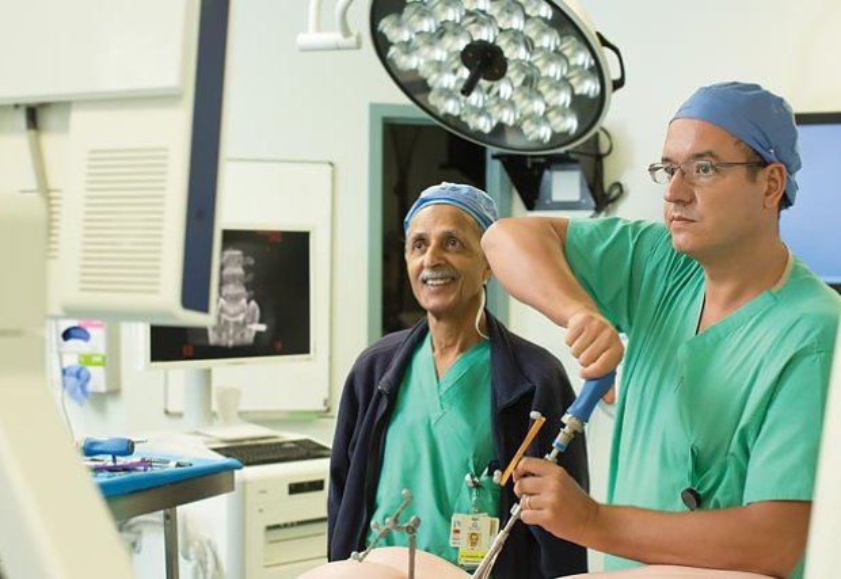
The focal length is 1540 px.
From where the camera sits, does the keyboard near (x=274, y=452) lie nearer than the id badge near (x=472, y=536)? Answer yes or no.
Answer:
No.
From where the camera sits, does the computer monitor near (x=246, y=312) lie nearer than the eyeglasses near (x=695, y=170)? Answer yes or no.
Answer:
No.
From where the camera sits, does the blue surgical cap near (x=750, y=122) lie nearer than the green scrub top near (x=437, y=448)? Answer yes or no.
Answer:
Yes.
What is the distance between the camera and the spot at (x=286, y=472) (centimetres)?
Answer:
It's about 351.7 centimetres away.
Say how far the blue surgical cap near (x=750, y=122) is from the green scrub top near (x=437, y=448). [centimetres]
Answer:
I get 80.8 centimetres.
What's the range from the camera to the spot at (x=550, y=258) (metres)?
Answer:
It's 2.234 metres away.
